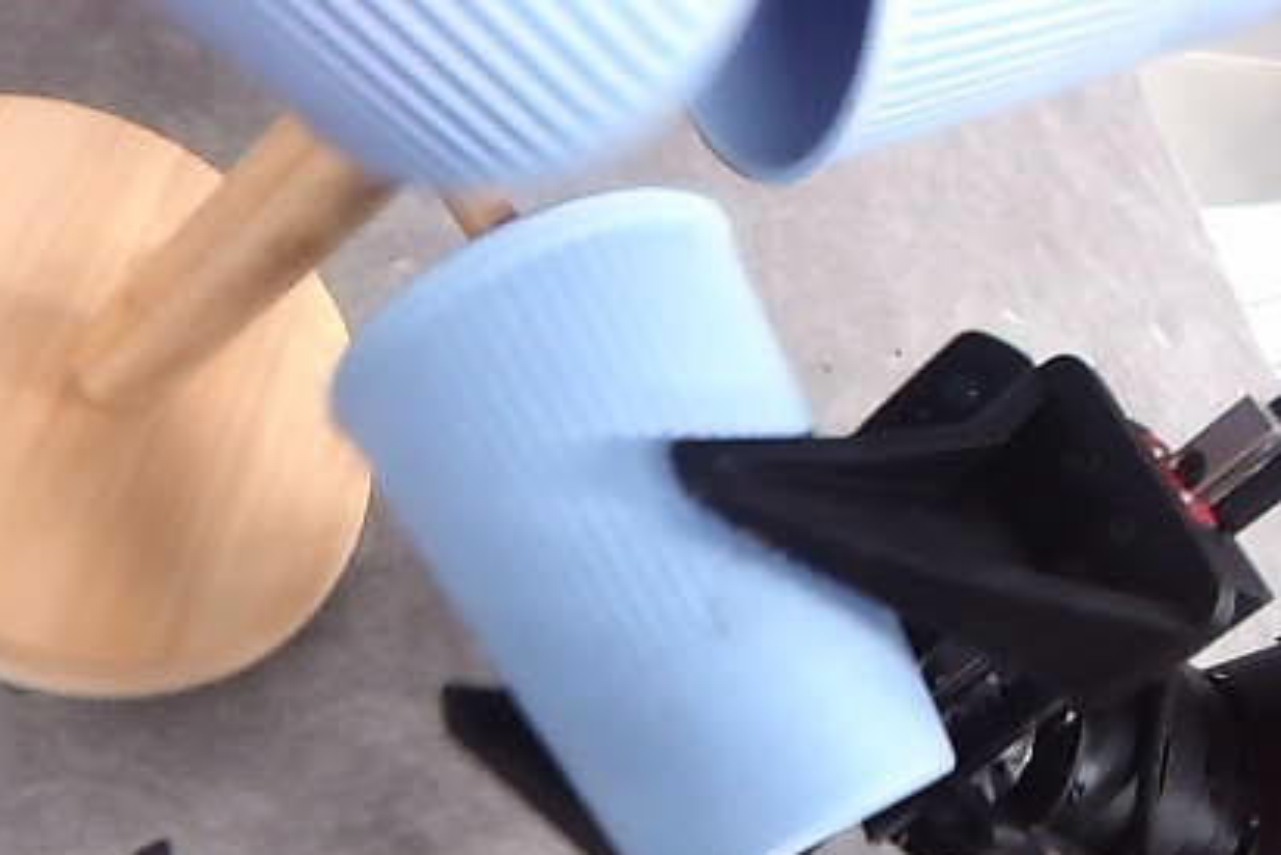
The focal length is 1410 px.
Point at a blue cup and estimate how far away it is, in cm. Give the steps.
Position in the image: (732, 710)
Endpoints: (486, 236), (818, 842)
Apparent size = sqrt((818 - 486)^2 + (842 - 236)^2) = 691 px
Physical size: about 10.8 cm
Distance = focal length * physical size / apparent size = 1410 * 10.8 / 691 = 22.0 cm
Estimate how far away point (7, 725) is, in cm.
31.2
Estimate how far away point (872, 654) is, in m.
0.23
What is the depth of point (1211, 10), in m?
0.24
